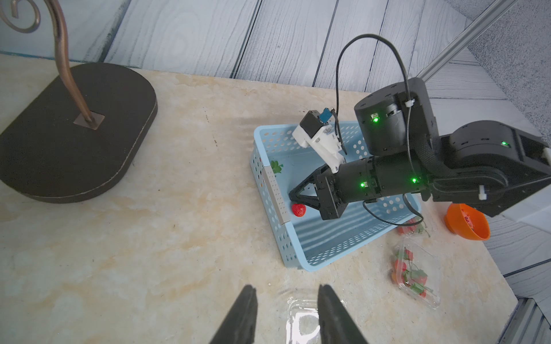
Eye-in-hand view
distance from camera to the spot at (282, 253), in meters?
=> 0.30 meters
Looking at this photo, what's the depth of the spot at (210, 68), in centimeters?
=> 40 centimeters
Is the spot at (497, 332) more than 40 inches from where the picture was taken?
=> No
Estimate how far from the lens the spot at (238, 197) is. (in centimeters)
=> 32 centimeters
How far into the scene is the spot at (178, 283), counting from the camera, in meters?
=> 0.24 meters
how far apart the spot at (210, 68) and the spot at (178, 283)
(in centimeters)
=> 37 centimeters
